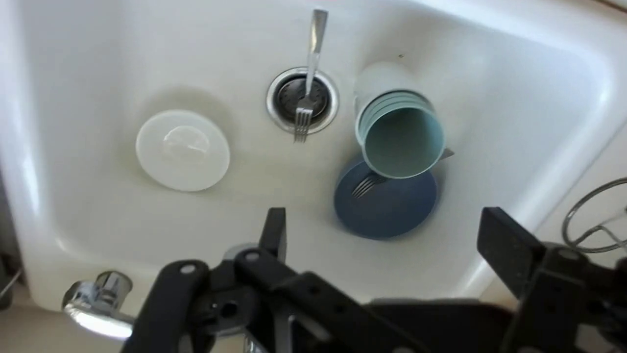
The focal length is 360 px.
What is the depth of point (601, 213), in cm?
46.7
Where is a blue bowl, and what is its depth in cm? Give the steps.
Pixel: (382, 214)
Edge pixels: (335, 190), (431, 212)
Apparent size = √((431 − 335)² + (212 − 190)²) = 98 px
Physical size ≈ 16.5 cm
Distance from the camera = focal length × physical size ÷ apparent size = 360 × 16.5 ÷ 98 = 60.6 cm
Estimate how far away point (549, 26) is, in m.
0.321
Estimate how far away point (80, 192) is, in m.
0.474
